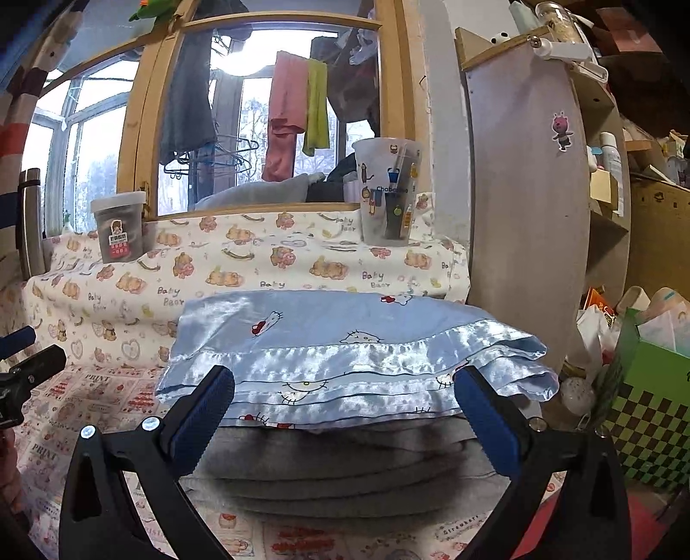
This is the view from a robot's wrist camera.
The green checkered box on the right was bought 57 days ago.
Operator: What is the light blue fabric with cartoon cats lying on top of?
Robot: A stack of grey fabric
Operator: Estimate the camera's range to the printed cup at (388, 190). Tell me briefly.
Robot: About 35 cm from the camera.
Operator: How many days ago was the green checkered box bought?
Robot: 57 days ago
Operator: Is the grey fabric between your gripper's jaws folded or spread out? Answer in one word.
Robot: Folded
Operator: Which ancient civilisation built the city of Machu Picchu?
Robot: Machu Picchu was built by the Inca civilisation.
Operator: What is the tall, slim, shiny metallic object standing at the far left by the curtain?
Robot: A thermos flask
